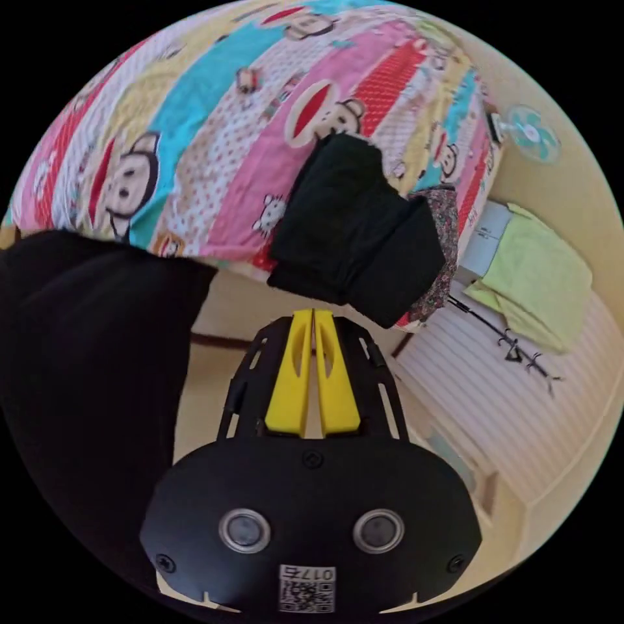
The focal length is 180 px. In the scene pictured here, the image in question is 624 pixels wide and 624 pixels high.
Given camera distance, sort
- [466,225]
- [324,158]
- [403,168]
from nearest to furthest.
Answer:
[324,158] < [403,168] < [466,225]

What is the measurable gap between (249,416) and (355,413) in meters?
0.040

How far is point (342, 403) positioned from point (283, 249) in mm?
297

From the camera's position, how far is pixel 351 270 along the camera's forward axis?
0.405 m

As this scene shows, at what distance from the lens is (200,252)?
272 millimetres

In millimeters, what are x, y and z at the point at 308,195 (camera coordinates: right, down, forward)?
(-10, -209, 266)

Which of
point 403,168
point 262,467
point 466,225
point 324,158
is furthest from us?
point 466,225

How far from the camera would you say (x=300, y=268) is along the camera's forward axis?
35.4 centimetres

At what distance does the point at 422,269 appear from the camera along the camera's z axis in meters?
0.435

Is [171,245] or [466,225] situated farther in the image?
[466,225]

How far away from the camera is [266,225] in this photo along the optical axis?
0.303 meters

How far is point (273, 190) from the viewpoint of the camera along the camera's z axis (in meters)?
0.277

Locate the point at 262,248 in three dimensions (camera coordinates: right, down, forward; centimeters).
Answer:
(-9.9, -13.6, 32.5)

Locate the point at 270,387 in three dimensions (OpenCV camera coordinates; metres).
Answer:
(-0.018, 0.028, 0.071)

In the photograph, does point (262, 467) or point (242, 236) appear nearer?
point (262, 467)

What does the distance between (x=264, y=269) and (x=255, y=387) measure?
1.106 feet

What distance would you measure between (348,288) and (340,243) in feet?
0.384

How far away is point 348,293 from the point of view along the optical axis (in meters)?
0.442

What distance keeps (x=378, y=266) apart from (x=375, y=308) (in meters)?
0.125

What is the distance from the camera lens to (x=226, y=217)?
0.262 m

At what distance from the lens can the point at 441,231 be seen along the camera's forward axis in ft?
1.641

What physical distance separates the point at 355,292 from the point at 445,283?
40.5 cm

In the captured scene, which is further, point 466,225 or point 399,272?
point 466,225
